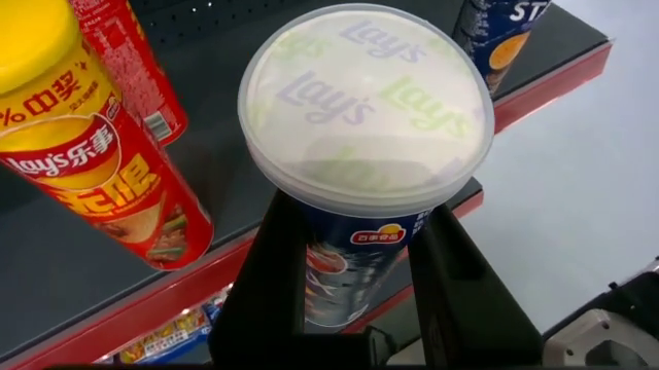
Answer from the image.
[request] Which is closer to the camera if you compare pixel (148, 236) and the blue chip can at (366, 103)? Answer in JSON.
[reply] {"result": "blue chip can at (366, 103)"}
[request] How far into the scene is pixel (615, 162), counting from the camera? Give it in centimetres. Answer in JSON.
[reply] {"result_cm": 134.2}
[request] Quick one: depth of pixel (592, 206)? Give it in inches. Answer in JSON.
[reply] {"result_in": 50.6}
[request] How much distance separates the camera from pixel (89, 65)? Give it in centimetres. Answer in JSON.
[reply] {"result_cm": 14.1}
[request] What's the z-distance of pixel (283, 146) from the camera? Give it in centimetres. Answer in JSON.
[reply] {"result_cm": 7.7}
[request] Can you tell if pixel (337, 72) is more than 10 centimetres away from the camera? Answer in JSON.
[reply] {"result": false}
